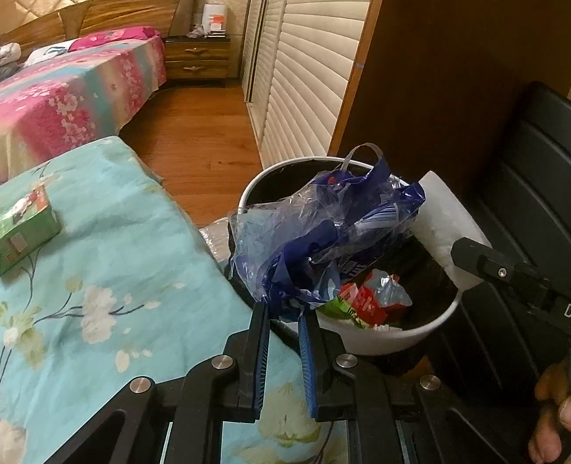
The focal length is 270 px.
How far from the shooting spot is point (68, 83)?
1.535 feet

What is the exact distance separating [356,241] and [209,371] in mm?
69

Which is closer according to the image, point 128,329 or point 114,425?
point 114,425

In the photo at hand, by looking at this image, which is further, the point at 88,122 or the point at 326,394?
the point at 88,122

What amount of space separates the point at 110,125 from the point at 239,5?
5.119 ft

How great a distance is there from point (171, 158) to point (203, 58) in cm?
102.4

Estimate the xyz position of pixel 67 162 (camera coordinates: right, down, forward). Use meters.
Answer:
(-0.253, -0.081, 0.236)

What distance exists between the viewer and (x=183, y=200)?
37.70 inches

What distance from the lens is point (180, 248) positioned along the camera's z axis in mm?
197

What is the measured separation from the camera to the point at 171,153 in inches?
45.19

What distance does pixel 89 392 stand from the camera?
11.2 centimetres

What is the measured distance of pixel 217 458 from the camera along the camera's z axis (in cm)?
4.4

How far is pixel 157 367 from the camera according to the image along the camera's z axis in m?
0.136

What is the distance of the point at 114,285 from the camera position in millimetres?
164

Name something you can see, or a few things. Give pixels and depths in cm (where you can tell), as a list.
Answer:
- green carton (22, 232)
- pink cover (38, 115)
- white bin (411, 331)
- black hard case (543, 203)
- turquoise floral cover (103, 274): 16.6 cm

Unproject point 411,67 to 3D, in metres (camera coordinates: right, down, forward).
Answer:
(0.138, -0.178, 0.237)

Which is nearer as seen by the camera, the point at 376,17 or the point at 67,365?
the point at 67,365
